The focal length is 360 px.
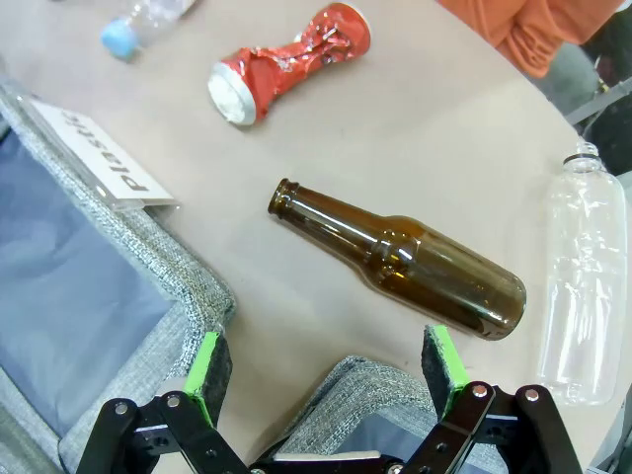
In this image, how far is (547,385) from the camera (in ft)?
0.90

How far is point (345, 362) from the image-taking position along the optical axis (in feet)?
0.80

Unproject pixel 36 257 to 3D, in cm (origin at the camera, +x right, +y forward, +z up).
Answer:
(-21.4, 21.3, -0.9)

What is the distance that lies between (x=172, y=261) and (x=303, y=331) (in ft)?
0.38

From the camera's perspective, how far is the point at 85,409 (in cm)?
20.7

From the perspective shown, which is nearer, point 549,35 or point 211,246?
point 211,246

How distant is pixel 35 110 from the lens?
16.5 cm

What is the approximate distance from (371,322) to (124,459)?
0.20 meters

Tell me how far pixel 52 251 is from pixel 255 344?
16.9cm

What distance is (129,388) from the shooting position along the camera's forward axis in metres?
0.21

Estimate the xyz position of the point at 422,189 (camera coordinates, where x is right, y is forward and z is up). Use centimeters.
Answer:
(8.4, 27.5, 4.5)

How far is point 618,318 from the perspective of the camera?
0.973ft

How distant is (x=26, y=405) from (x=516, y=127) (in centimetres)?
50.5

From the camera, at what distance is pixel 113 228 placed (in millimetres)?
141

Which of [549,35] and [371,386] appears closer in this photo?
[371,386]

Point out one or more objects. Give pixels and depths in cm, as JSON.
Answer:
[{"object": "crushed red can", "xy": [286, 64], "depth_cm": 23.0}]

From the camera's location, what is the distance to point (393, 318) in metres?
0.26

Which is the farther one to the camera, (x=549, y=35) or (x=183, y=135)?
(x=549, y=35)
